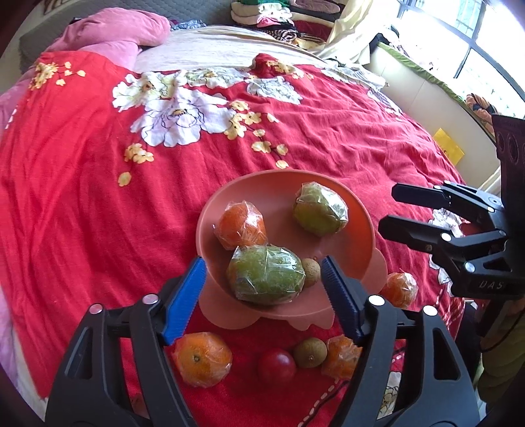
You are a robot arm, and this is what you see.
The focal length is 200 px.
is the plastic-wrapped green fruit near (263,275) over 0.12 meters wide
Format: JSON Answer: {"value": false}
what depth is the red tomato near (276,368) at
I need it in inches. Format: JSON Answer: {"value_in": 4.3}
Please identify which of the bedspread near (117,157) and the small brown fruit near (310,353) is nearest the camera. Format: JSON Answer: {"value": "small brown fruit"}
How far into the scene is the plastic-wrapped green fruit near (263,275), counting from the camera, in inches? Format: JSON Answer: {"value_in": 5.0}
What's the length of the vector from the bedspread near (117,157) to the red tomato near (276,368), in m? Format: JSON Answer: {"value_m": 0.261}
